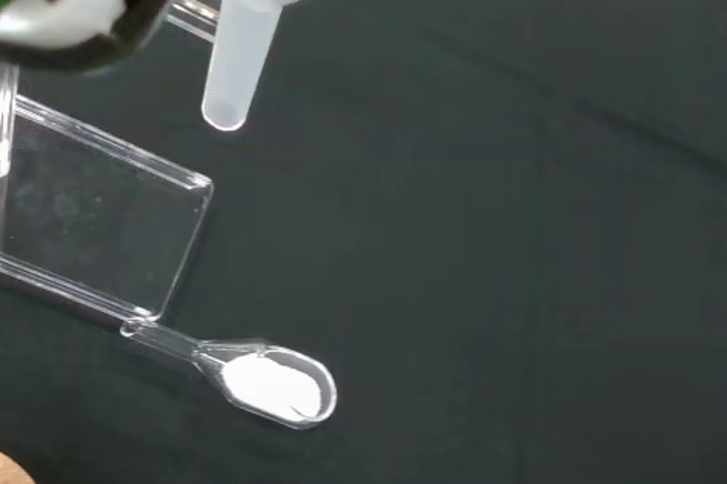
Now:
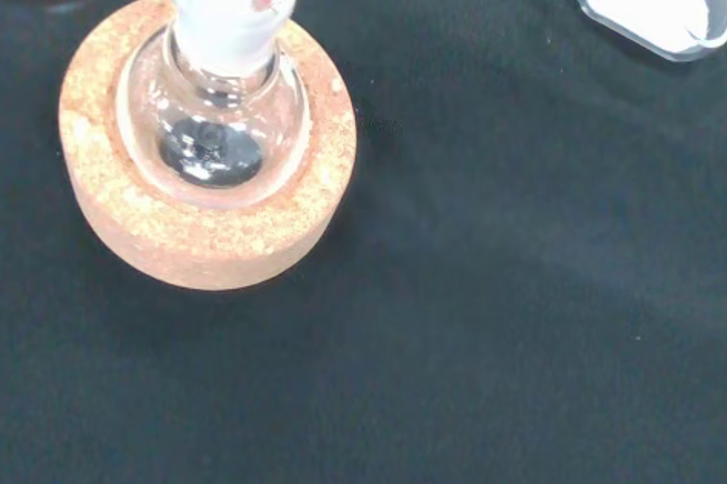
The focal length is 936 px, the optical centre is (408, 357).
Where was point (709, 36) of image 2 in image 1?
[320, 411]
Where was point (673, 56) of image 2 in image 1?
[297, 425]
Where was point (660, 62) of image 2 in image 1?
[288, 430]
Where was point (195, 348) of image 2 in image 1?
out of view
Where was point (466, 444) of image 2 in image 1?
out of view
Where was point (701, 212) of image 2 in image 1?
out of view
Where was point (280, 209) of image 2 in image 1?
out of view
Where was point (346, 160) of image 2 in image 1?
out of view
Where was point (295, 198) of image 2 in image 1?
out of view
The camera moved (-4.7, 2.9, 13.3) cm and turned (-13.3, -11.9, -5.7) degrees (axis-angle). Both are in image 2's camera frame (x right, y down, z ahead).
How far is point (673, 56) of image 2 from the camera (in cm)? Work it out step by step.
Same point in image 1: (297, 425)
Lens distortion: small
Without the rotation = (297, 425) rotated by (13.3, 11.9, 5.7) degrees = (497, 204)
Disparity in x = 497 − 673 = -176 px
Pixels from centre = 497 − 408 = 89 px
Depth = (focal length × move right − pixels from centre × move ahead) ÷ disparity = (936 × (-4.7) − 89 × 13.3) ÷ (-176) = (-4399.2 − 1183.7) ÷ (-176) = -5582.9 ÷ (-176) = 31.7 cm
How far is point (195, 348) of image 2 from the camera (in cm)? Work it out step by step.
Same point in image 1: out of view, so can't triangulate
Estimated depth ≈ 26.9 cm
